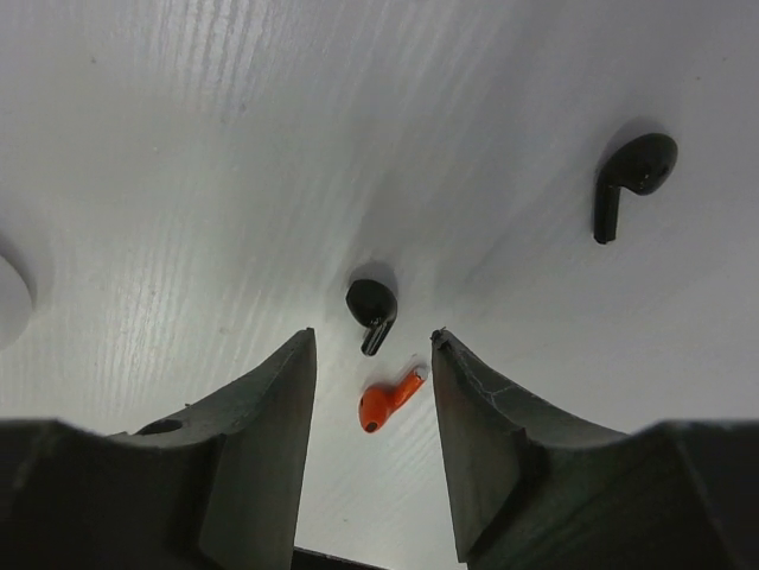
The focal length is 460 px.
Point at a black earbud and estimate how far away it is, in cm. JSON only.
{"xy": [642, 165], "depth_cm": 11.7}
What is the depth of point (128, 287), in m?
0.157
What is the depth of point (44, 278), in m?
0.156
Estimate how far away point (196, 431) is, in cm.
7.0
